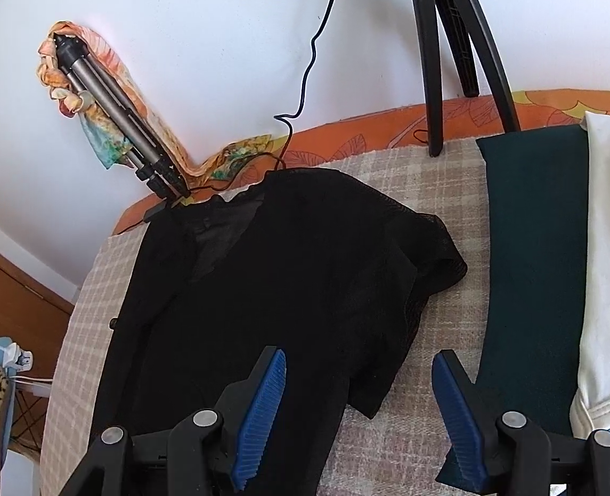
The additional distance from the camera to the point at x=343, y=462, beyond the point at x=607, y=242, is 2.4 inches.
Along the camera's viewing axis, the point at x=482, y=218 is 7.5 inches out.
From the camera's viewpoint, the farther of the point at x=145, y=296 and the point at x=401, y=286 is the point at x=145, y=296.
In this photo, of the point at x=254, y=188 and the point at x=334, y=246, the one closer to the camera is the point at x=334, y=246.
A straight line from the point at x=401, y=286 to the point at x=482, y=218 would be 3.0 inches long.
